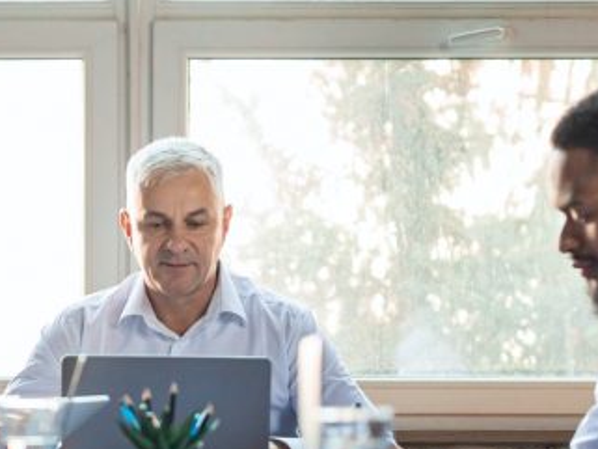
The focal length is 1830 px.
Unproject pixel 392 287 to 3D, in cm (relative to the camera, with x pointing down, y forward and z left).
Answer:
(14, 407, -21)

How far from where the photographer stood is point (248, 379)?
273 cm

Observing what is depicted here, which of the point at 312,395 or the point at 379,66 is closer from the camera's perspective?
the point at 312,395

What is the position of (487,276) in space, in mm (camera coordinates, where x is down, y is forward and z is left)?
(116, 4075, -414)

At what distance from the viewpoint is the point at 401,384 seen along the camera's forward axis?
402 cm

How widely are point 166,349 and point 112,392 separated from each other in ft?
3.23

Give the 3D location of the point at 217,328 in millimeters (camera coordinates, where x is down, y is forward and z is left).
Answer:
(211, 3693, 166)

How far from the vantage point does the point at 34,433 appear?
1890mm

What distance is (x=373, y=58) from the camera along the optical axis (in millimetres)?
4068

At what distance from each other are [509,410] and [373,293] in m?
0.39

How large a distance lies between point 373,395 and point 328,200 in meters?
0.44

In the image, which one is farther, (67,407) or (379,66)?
(379,66)

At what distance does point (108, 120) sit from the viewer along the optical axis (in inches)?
159

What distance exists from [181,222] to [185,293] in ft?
0.50

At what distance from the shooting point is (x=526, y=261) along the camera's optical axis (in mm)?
4071

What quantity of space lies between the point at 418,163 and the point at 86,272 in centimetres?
77

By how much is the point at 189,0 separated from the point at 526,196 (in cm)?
86

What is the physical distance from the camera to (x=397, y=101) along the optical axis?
160 inches

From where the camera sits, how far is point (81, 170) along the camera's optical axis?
4067 millimetres

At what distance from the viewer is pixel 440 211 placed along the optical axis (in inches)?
160

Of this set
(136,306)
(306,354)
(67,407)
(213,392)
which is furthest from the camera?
(136,306)

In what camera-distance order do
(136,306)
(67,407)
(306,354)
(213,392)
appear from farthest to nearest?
(136,306), (213,392), (67,407), (306,354)

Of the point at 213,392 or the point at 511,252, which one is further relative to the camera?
the point at 511,252
